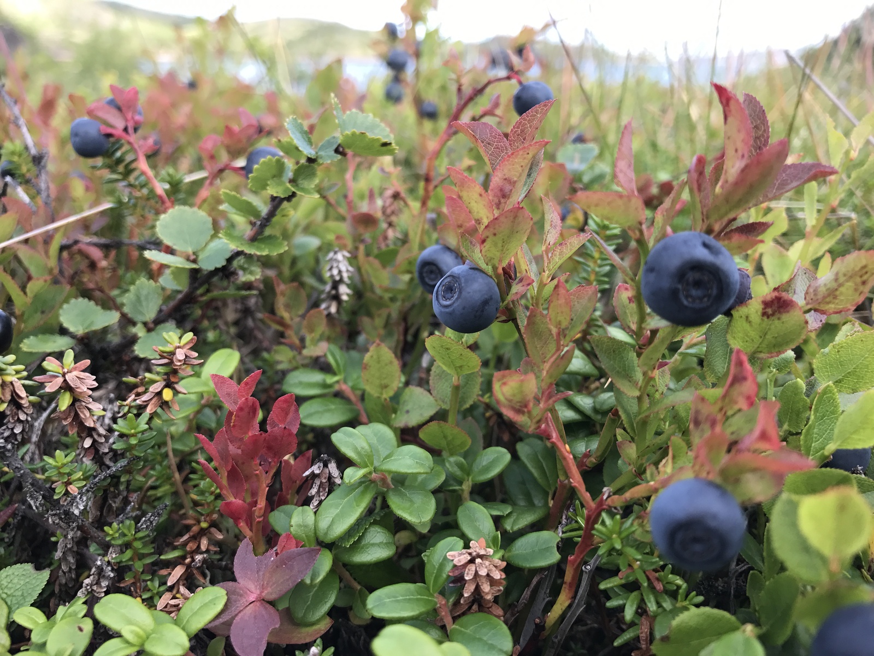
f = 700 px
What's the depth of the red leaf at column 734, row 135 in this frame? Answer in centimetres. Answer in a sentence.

The red leaf at column 734, row 135 sits 6.4 cm from the camera.

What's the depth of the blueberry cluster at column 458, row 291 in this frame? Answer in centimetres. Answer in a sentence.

The blueberry cluster at column 458, row 291 sits 7.6 cm from the camera.

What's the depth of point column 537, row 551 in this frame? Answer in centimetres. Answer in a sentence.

Point column 537, row 551 sits 8.3 cm from the camera.

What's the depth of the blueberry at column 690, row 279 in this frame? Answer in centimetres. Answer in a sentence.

The blueberry at column 690, row 279 sits 6.2 cm from the camera.

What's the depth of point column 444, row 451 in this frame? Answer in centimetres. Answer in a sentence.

Point column 444, row 451 sits 9.5 cm from the camera.

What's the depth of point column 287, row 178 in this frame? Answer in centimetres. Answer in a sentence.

Point column 287, row 178 sits 10.9 cm from the camera.

